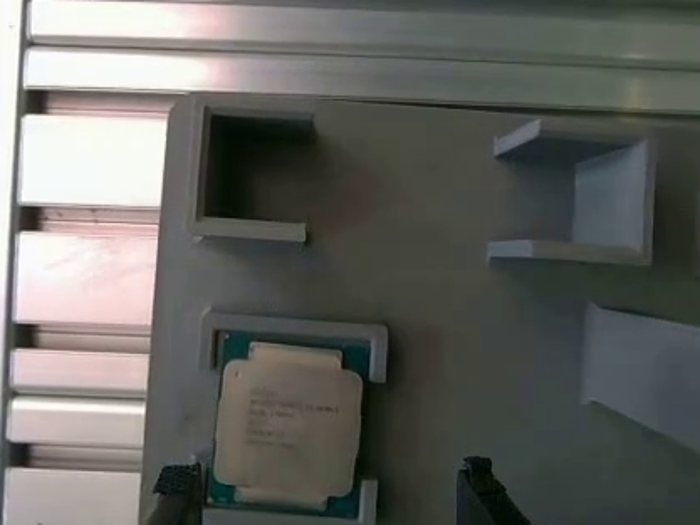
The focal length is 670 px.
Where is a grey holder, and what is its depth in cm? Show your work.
Location: (606, 228)
Endpoints: (569, 260), (574, 129)
Apparent span = √((574 − 569)² + (260 − 129)²) = 131 px
Actual span ≈ 3.6 cm
Distance = focal length × actual span ÷ apparent span = 670 × 3.6 ÷ 131 = 18.4 cm
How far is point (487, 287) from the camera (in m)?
0.22
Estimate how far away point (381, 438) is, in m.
0.22
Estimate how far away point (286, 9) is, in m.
0.23
